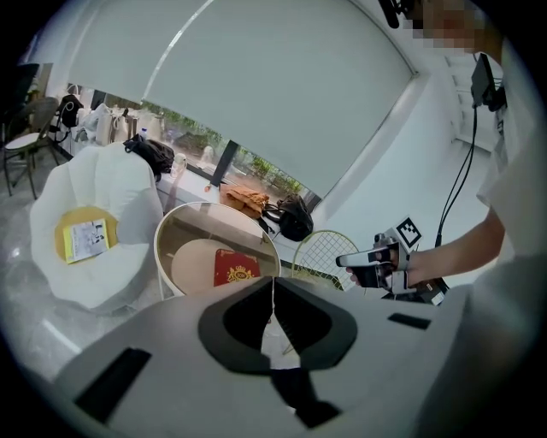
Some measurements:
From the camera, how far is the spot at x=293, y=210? approx. 0.914 metres
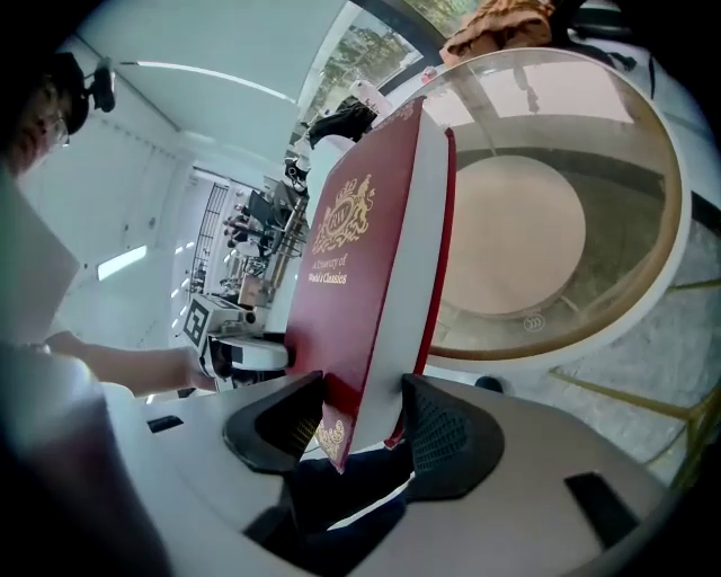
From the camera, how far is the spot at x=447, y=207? approx. 0.099 metres
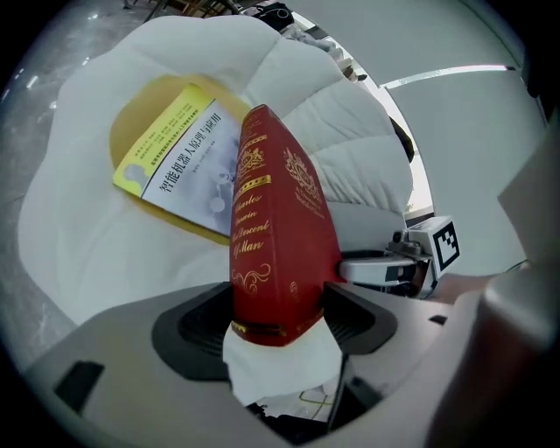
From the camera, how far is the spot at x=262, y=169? approx. 0.096 metres
